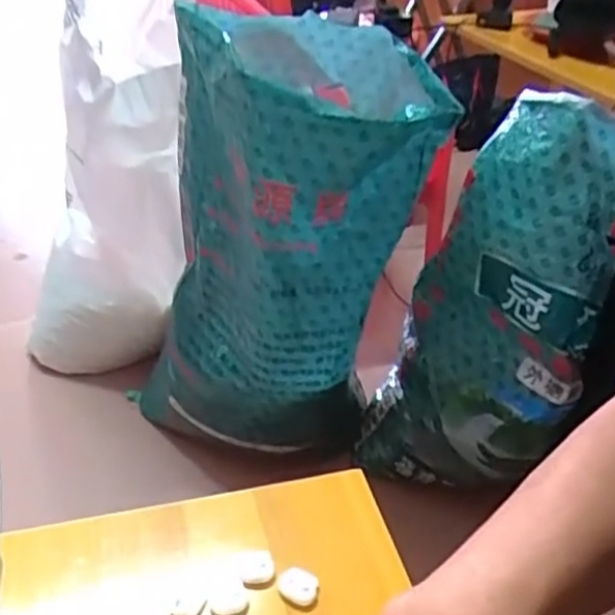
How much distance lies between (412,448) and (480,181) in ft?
1.338

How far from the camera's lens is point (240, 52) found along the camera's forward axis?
92.4 cm

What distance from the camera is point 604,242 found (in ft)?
2.657

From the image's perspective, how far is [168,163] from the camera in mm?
978

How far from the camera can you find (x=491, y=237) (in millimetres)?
849

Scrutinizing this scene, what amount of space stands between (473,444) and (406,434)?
0.123 m

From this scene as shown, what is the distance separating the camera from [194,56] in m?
0.829

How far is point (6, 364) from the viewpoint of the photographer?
1.231 m

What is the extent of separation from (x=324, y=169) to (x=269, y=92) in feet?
0.320

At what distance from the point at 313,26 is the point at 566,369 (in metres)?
0.539

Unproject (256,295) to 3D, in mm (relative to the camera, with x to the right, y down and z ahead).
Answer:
(-63, -14, 858)

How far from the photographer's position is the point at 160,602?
382 mm

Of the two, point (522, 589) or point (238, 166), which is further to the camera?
point (238, 166)

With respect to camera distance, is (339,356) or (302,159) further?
(339,356)

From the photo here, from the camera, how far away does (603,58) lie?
53.28 inches

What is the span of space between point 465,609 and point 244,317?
0.626 meters

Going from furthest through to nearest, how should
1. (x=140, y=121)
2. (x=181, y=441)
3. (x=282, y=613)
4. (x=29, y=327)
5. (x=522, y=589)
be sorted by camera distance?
(x=29, y=327) → (x=181, y=441) → (x=140, y=121) → (x=282, y=613) → (x=522, y=589)

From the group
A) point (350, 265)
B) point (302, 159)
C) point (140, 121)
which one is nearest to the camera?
point (302, 159)

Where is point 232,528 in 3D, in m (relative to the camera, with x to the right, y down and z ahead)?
(-0.045, 0.132, 0.418)

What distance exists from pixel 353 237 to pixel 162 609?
53.6 centimetres

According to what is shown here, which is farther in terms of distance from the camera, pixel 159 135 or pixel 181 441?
pixel 181 441

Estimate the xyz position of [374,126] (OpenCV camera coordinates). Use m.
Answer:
(0.069, -0.187, 0.736)

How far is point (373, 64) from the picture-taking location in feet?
3.164
